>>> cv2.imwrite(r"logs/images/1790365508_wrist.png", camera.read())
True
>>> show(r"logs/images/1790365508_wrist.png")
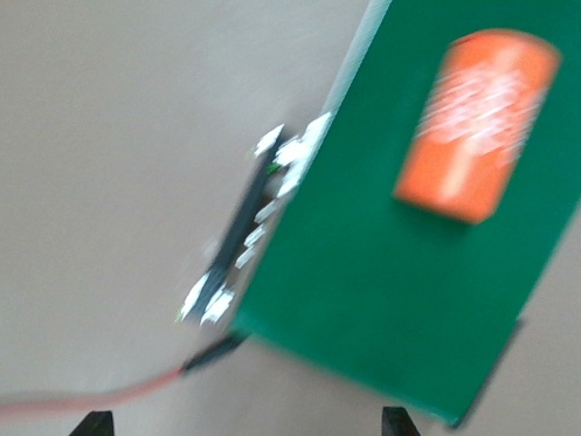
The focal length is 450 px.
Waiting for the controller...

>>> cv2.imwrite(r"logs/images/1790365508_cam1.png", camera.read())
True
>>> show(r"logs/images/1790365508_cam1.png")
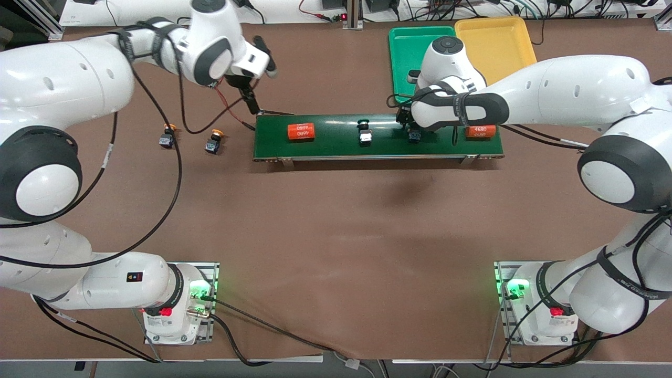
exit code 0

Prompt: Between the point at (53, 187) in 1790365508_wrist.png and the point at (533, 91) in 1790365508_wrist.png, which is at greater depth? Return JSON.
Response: {"answer": "point at (53, 187) in 1790365508_wrist.png"}

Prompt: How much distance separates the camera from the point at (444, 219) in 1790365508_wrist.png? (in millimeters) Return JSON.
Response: {"answer_mm": 251}

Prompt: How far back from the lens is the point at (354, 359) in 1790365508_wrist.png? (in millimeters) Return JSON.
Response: {"answer_mm": 260}

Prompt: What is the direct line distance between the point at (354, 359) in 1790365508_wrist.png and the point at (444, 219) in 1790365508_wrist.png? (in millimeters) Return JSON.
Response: {"answer_mm": 95}

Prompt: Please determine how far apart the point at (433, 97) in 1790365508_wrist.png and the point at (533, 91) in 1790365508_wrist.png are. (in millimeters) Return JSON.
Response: {"answer_mm": 48}

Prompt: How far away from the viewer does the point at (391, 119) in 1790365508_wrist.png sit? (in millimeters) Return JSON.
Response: {"answer_mm": 249}

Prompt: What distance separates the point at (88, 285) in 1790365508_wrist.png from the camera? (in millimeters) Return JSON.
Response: {"answer_mm": 325}

